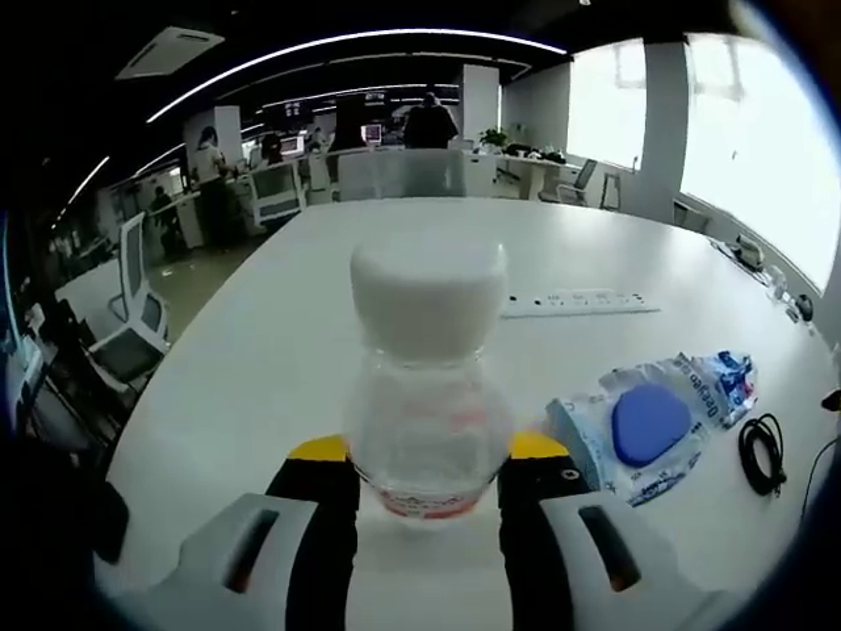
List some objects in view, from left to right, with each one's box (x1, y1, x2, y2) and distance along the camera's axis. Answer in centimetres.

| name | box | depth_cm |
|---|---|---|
| office chair | [251, 160, 306, 226] | 195.3 |
| office chair | [338, 149, 381, 201] | 82.1 |
| office chair | [376, 149, 465, 199] | 84.9 |
| green potted plant | [480, 128, 509, 154] | 294.0 |
| white power strip | [502, 289, 660, 318] | 34.1 |
| office chair | [539, 159, 597, 206] | 237.7 |

